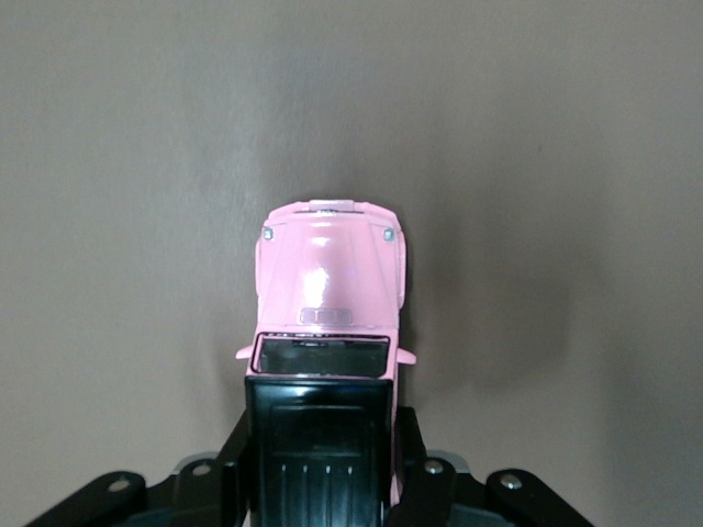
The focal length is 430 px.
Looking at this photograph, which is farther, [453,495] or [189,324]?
[189,324]

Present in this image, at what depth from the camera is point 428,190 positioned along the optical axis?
16.2 cm

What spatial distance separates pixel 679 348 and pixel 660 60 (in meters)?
0.111

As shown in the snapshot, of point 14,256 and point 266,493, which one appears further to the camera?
point 14,256

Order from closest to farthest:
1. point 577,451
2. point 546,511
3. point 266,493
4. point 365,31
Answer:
1. point 546,511
2. point 266,493
3. point 365,31
4. point 577,451

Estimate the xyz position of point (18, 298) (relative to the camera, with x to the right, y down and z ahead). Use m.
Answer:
(-0.133, 0.012, 0.166)

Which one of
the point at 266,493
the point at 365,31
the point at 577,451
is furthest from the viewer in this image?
the point at 577,451

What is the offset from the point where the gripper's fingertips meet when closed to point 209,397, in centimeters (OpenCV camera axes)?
(-4.9, -1.0, 0.7)

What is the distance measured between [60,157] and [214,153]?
0.059 metres

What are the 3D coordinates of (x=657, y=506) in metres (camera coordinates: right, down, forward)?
(0.127, 0.100, 0.178)

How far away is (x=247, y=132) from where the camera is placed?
0.521 ft

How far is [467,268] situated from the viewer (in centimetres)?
16.6

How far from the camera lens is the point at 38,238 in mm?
164

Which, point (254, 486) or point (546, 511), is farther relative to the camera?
point (254, 486)

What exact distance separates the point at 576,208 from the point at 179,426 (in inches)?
7.09

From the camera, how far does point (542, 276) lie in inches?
6.53

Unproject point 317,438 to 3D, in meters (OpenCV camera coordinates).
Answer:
(-0.010, 0.048, 0.120)

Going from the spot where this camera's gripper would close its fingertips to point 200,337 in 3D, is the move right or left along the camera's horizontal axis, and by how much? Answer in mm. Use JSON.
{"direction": "left", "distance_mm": 51}

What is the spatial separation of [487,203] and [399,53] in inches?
2.54

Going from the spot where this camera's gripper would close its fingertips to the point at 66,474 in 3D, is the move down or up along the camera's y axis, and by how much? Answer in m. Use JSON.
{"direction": "down", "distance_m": 0.024}

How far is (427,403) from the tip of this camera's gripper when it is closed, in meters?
0.041

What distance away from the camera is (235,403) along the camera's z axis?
172 mm

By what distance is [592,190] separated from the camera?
16.2 cm

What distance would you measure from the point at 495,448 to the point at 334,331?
0.314 feet

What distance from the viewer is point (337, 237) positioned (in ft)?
0.437

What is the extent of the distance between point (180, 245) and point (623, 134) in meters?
0.174

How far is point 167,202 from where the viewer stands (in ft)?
0.532
